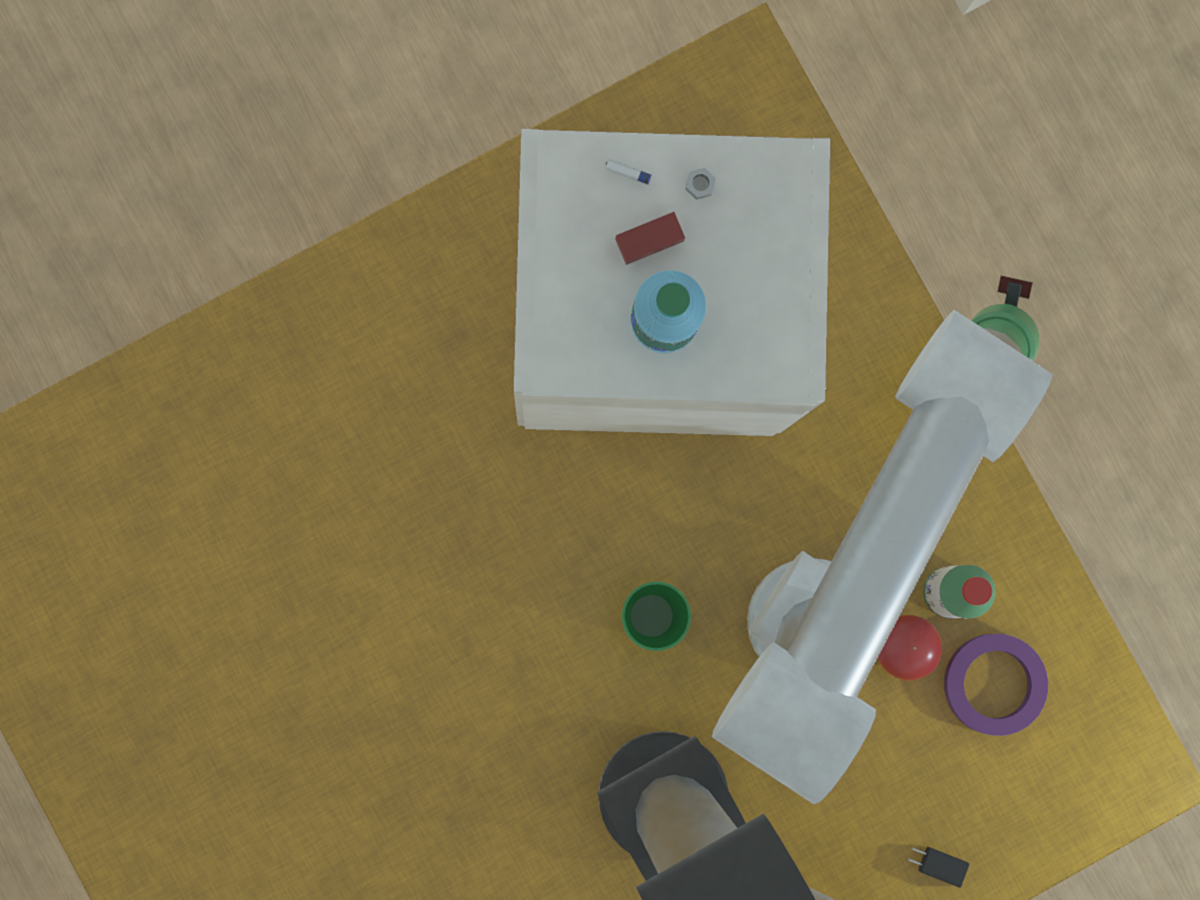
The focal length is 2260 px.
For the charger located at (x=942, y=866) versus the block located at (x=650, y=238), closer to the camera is the block.
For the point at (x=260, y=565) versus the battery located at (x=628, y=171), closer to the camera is the battery located at (x=628, y=171).
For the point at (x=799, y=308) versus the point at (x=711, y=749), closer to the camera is the point at (x=799, y=308).
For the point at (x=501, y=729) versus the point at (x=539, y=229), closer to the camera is the point at (x=539, y=229).
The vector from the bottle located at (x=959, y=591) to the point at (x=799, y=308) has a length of 0.42 m.
